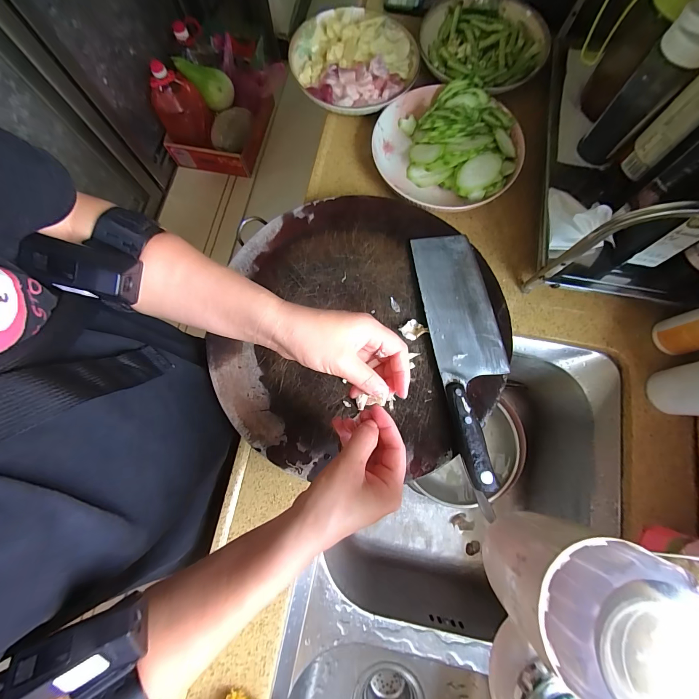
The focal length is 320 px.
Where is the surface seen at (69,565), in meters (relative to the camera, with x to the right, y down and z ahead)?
(-0.181, 0.140, 0.207)

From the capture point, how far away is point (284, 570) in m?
0.226

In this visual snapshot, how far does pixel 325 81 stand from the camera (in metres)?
0.479

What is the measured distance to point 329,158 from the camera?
1.621 feet

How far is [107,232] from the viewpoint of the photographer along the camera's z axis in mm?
244

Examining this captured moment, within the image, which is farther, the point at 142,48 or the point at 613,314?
the point at 142,48

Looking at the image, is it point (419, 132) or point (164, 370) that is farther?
point (419, 132)

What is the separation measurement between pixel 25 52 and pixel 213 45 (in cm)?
77.3

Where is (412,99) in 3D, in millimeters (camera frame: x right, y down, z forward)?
(95, -379, 486)

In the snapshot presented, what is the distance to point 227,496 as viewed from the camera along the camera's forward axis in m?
0.380

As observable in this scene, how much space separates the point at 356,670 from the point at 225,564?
427 mm

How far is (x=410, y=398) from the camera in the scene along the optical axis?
14.42 inches

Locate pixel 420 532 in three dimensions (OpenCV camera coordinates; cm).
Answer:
(12.3, 31.5, 55.0)

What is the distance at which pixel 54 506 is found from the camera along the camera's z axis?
18.3cm

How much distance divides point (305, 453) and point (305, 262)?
0.769 feet

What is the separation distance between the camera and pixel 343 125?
49.8 cm

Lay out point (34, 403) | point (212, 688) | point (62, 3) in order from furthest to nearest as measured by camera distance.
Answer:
point (62, 3) → point (212, 688) → point (34, 403)

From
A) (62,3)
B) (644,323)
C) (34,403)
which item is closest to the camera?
(34,403)

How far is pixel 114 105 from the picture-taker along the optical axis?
41.61 inches

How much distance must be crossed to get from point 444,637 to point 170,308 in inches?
18.41

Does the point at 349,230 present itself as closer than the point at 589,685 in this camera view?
No

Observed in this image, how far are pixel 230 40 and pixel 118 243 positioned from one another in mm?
1447

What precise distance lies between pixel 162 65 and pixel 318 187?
1048mm
